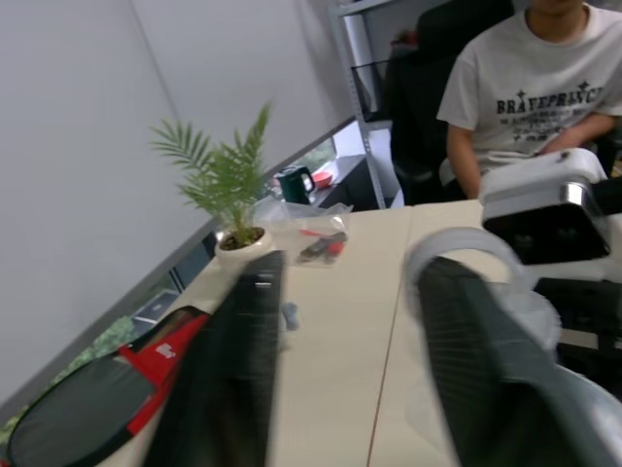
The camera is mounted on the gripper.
As far as I can tell, the spot at pixel column 250, row 336 is 6.9 cm from the camera.
Measured in 3D, the distance from the spot at pixel column 151, row 395 to the spot at pixel column 527, row 68 is 109.4 cm.
Given the spot at pixel column 115, row 22 and the spot at pixel column 151, row 395, the farther one from the lens is the spot at pixel column 115, row 22.
Along the camera's viewing axis, the spot at pixel column 581, row 94 is 95.0 cm out.
The range from the camera to the spot at pixel column 527, row 68 is 96.3 cm.
Straight-line distance, the spot at pixel column 577, row 313 to the spot at pixel column 250, row 336: 15.6 cm.
The distance of the spot at pixel column 581, row 94 from the spot at pixel column 76, row 333 is about 124.2 cm.
For the spot at pixel column 76, row 333 versus the spot at pixel column 577, row 313, the deeper object is the spot at pixel column 76, row 333.
